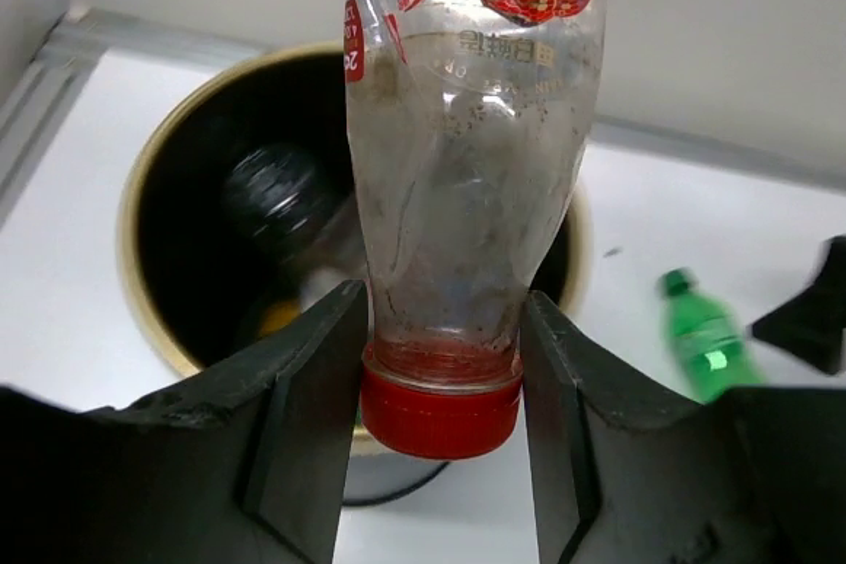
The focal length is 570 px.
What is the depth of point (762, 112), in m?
0.678
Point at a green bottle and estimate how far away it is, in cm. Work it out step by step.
Position in the image: (704, 337)
Opposite edges: (672, 348), (731, 319)
Size in the image = √((731 − 672)² + (348 − 319)²) = 66 px
Physical size ≈ 6.0 cm
Distance from the camera = focal length × physical size ÷ size in the image = 570 × 6.0 ÷ 66 = 51.8 cm
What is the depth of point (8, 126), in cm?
55.8
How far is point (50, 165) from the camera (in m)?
0.536
